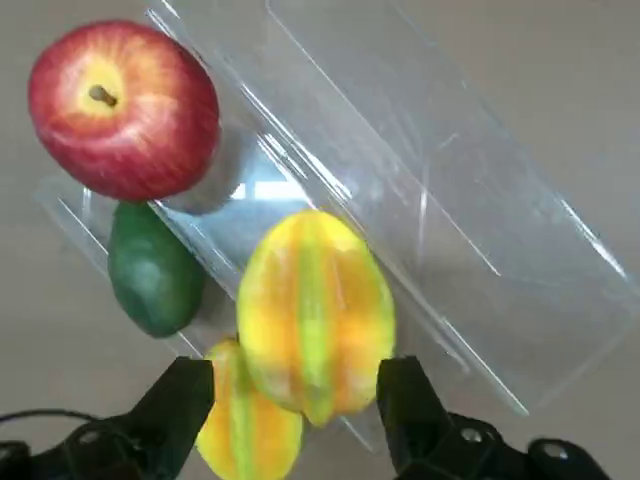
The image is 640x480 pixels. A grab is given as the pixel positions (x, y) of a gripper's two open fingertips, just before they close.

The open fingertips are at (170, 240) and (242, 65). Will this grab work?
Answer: No

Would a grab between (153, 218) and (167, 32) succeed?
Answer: Yes

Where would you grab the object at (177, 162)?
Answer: [[104, 206], [184, 35]]

